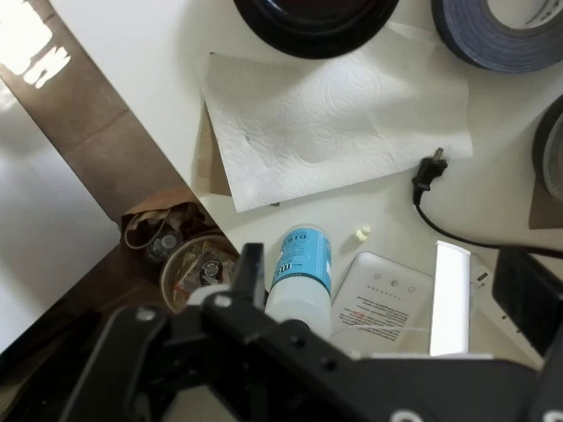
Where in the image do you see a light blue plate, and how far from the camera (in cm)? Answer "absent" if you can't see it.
absent
How far away from the viewer does pixel (304, 283) sit? Reply in plain English.
It's 39.9 centimeters away.
